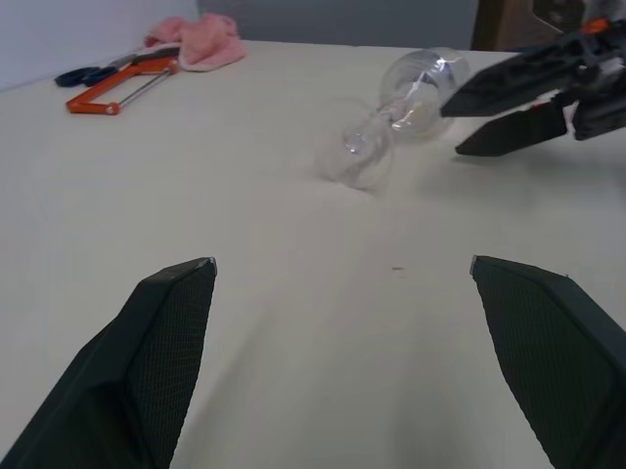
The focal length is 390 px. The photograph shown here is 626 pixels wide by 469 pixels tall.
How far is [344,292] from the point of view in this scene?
0.692ft

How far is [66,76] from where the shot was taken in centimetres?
55.5

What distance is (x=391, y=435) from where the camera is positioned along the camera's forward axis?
14.6 centimetres

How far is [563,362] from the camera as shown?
0.07m

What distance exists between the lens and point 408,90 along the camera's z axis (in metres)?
0.32

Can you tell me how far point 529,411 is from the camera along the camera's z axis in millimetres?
77

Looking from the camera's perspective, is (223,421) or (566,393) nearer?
(566,393)

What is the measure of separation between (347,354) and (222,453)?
0.07 metres

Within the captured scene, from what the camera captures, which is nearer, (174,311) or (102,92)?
(174,311)

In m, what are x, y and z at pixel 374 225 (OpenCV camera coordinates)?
(0.041, -0.010, 0.256)

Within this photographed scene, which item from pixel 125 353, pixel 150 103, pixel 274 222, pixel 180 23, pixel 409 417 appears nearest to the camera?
pixel 125 353

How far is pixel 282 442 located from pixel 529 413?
0.10 meters

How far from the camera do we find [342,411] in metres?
0.16

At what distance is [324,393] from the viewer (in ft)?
0.54

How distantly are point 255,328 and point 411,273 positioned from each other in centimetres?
9.2

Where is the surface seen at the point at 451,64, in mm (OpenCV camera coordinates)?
(112, -141, 306)

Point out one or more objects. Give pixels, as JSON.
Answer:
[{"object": "fallen wine glass", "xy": [392, 111]}]

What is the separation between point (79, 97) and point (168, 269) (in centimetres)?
49.4
